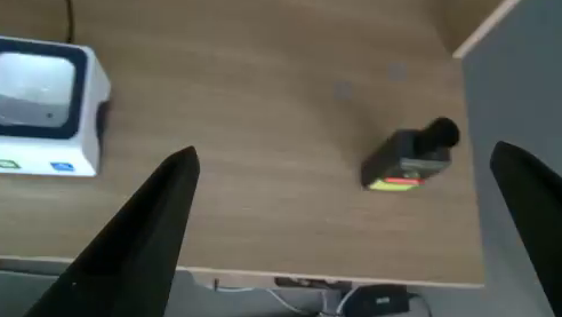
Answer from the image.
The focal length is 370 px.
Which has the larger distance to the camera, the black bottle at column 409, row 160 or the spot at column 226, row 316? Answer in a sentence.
Of the black bottle at column 409, row 160 and the spot at column 226, row 316, the one with the larger depth is the spot at column 226, row 316.
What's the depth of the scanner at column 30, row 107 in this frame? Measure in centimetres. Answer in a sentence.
The camera is separated from the scanner at column 30, row 107 by 35.1 centimetres.
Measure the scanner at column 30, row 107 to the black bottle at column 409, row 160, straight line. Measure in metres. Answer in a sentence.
The real-world distance between the scanner at column 30, row 107 and the black bottle at column 409, row 160 is approximately 0.351 metres.
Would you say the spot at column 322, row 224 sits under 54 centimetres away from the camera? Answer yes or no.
Yes.
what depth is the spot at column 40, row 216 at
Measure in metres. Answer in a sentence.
From the lens, the spot at column 40, row 216 is about 0.374 metres away.
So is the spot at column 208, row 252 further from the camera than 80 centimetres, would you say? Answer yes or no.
No.
